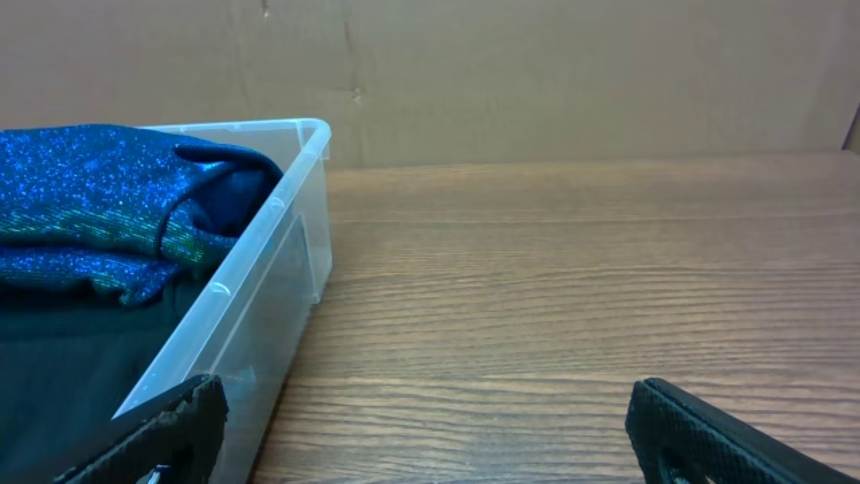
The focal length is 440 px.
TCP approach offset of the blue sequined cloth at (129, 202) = 6 inches
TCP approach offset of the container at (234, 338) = 4 inches
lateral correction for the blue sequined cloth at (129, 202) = left
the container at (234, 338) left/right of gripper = left
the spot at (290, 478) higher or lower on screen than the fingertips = lower
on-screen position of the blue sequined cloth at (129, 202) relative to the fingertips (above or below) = above
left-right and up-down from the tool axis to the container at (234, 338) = left: 4 inches; down: 2 inches
